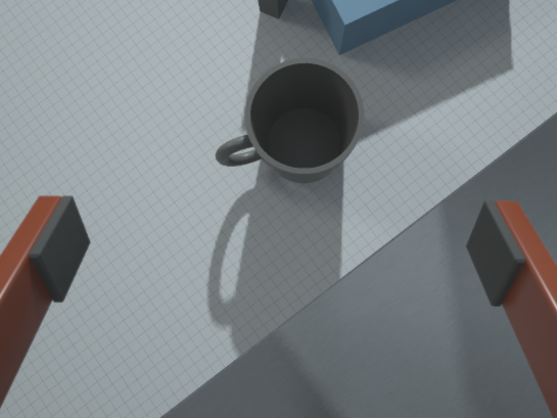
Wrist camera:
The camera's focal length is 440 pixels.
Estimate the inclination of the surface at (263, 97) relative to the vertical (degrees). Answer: 3
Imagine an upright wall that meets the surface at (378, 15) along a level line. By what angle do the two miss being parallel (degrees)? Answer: 1
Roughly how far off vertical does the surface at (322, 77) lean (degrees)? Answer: 3
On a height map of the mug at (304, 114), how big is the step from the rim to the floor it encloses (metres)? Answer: 0.08
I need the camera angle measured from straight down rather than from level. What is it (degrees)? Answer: 7
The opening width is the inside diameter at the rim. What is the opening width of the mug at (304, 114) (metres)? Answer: 0.08
